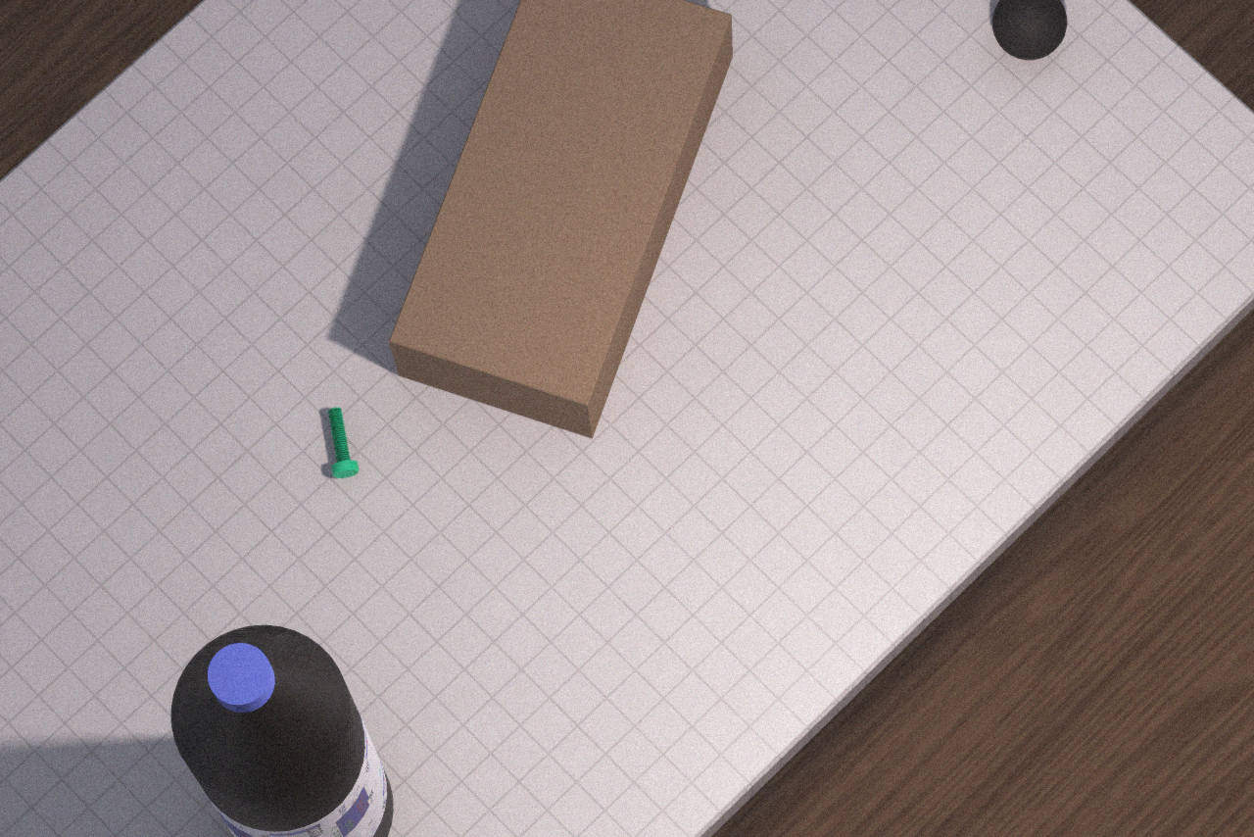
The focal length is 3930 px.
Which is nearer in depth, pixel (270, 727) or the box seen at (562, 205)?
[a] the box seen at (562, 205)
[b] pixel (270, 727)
[b] pixel (270, 727)
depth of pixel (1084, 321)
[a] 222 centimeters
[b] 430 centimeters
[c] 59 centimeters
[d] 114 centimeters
[a] 222 centimeters
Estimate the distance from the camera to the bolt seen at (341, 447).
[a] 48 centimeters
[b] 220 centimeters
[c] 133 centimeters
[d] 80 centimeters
[b] 220 centimeters
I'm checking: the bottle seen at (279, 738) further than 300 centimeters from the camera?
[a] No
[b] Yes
[a] No
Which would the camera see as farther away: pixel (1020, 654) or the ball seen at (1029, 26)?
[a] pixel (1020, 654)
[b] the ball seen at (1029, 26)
[a] pixel (1020, 654)
